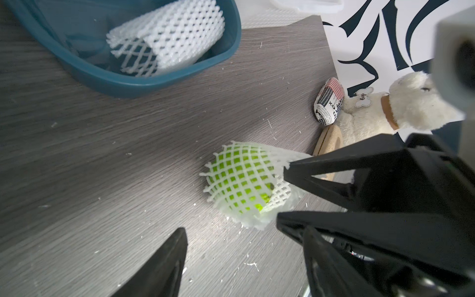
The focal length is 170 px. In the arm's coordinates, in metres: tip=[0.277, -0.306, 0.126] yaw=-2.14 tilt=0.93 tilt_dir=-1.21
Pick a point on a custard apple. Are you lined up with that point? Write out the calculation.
Custard apple: pixel (241, 180)
Where the gripper would land, going straight down: (178, 212)
Offset right in the image ≈ 0.031 m
Offset up in the image ≈ 0.031 m
Image right, in the arm's axes = (cos(yaw), sin(yaw)) = (cos(-2.14), sin(-2.14)) = (-0.539, -0.842)
Image up, in the arm's axes = (-sin(yaw), cos(yaw)) = (0.842, -0.539)
Move = offset right × image right + offset up × image up = 0.031 × (-0.539, -0.842) + 0.031 × (0.842, -0.539) = (0.009, -0.043) m
New position = tip + move = (0.277, -0.306) + (0.009, -0.043) = (0.286, -0.349) m
Length of the move = √(0.009² + (-0.043)²) = 0.044 m
Lined up (within 0.02 m)? 0.044 ≥ 0.02, so no
